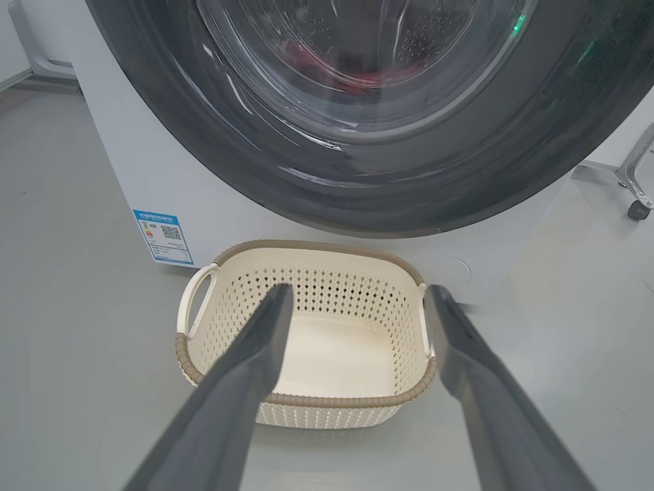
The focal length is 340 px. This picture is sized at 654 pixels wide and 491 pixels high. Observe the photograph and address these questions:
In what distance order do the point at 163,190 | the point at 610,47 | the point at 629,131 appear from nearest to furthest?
the point at 610,47
the point at 163,190
the point at 629,131

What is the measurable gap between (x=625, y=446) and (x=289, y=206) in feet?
1.878

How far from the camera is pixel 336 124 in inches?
14.01

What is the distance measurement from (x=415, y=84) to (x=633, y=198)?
992 mm

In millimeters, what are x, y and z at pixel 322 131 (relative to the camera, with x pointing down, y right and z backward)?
(-116, -5, -345)

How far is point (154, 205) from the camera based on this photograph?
1.613ft

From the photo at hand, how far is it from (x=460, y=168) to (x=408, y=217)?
0.242 ft

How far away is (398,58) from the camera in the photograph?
34.5 cm

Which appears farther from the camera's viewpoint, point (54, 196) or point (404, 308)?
point (54, 196)

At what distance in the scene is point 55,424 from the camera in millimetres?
427

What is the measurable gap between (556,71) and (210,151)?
0.333m

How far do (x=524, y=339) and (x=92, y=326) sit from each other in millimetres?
677

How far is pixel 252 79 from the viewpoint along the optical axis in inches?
13.63

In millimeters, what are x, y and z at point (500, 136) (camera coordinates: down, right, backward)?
(-104, 164, -302)

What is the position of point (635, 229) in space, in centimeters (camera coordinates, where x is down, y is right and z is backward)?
(-4.1, 81.3, -79.6)

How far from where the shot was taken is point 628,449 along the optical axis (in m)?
0.427

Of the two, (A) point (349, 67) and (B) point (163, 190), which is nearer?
(A) point (349, 67)

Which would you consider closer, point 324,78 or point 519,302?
point 324,78

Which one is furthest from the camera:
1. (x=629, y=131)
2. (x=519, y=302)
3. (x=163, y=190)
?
(x=629, y=131)

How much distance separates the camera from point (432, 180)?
1.107 ft

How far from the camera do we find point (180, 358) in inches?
12.83

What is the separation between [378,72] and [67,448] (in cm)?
55.2

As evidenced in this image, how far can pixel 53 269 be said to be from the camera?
23.07 inches
